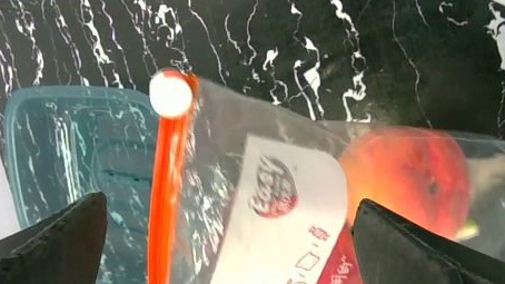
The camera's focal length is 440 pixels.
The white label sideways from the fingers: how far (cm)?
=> 2.7 right
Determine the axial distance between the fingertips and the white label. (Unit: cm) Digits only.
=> 2.1
